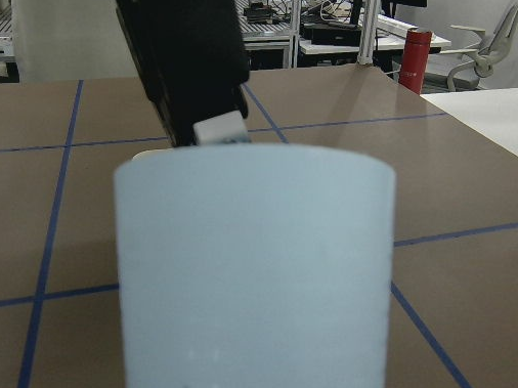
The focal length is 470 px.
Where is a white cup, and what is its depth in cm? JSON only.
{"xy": [254, 248], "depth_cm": 13.2}
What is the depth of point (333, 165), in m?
0.14
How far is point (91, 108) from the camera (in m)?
1.04
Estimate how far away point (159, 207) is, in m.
0.14
